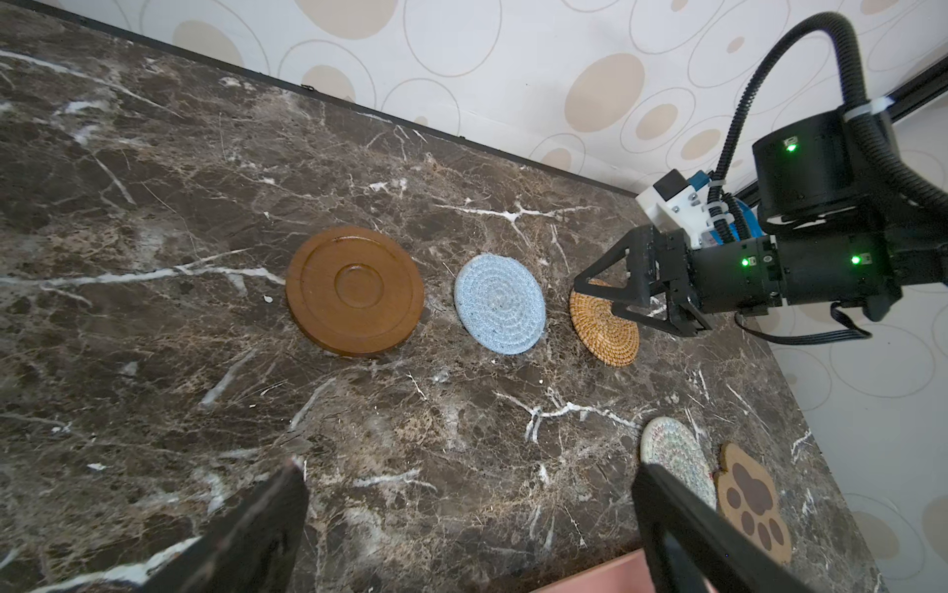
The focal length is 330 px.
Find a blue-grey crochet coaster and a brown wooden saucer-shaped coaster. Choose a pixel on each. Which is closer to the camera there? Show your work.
Blue-grey crochet coaster: at (498, 295), depth: about 34.1 cm
Brown wooden saucer-shaped coaster: at (353, 278), depth: about 27.9 cm
Compare the depths: 27.9 < 34.1
Answer: brown wooden saucer-shaped coaster
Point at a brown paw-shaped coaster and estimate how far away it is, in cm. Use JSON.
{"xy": [745, 485], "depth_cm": 39.1}
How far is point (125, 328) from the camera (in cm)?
20.7
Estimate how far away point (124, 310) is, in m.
0.21
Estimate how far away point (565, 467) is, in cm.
30.1
